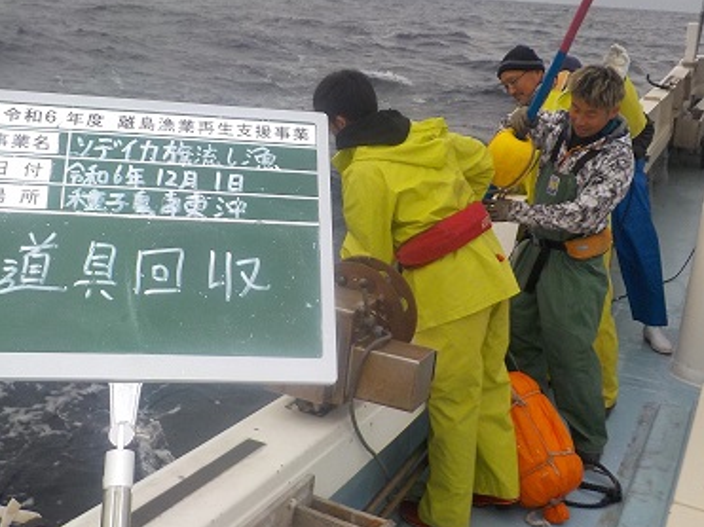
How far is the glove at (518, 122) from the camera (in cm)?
319.8
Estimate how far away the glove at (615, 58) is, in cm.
389.8
